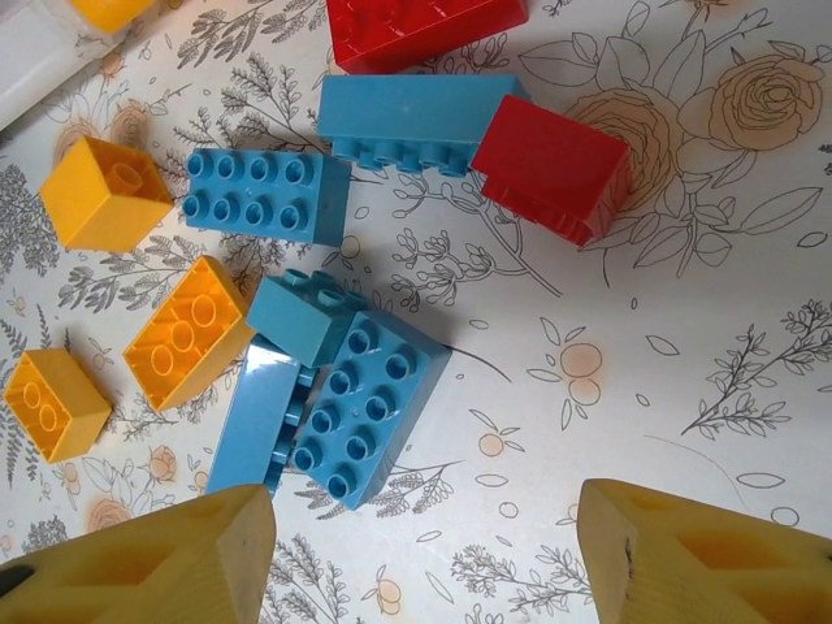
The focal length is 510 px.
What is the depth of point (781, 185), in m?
0.139
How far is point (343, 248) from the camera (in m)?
0.197
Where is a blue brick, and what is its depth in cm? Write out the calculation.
Location: (388, 367)
Endpoints: (322, 387), (410, 431)
Apparent size = sqrt((410 - 322)^2 + (431 - 387)^2) = 98 px
Actual size: about 3.4 cm
Distance = focal length * actual size / apparent size = 510 * 3.4 / 98 = 17.7 cm
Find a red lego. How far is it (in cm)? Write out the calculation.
Location: (559, 172)
Endpoints: (529, 219), (576, 123)
Apparent size = sqrt((576 - 529)^2 + (219 - 123)^2) = 107 px
Actual size: about 2.5 cm
Distance = focal length * actual size / apparent size = 510 * 2.5 / 107 = 11.9 cm
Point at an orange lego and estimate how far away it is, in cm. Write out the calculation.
Location: (195, 334)
Endpoints: (158, 309), (223, 368)
Apparent size = sqrt((223 - 158)^2 + (368 - 309)^2) = 88 px
Actual size: about 3.5 cm
Distance = focal length * actual size / apparent size = 510 * 3.5 / 88 = 20.3 cm
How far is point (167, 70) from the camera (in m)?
0.233
